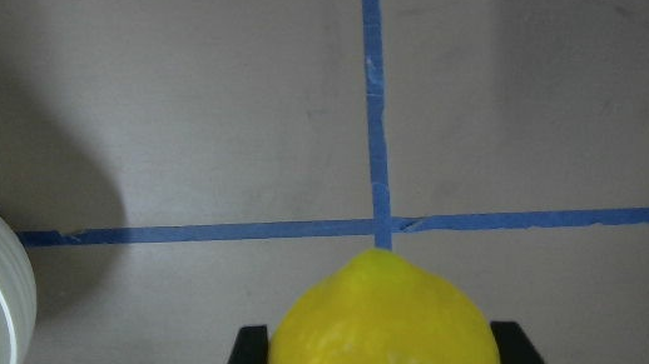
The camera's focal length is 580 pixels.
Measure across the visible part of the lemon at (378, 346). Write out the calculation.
Real size ≈ 5.1 cm
Edges: (271, 346), (495, 346)
Size in the image = 495 - 271 = 224 px
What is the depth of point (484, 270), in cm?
33.9
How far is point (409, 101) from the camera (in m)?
0.314
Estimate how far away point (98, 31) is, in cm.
30.9
